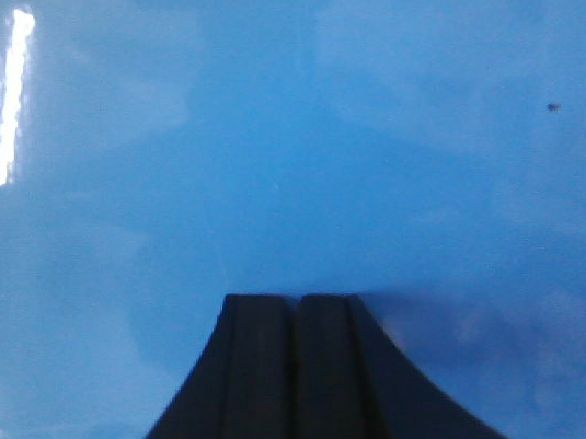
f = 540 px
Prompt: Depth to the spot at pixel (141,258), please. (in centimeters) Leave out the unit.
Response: 11.8

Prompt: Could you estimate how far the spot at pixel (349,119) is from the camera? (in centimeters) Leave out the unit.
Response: 11.3

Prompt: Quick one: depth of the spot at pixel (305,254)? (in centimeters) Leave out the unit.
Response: 11.8

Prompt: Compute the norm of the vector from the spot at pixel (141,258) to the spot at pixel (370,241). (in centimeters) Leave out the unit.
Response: 5.0

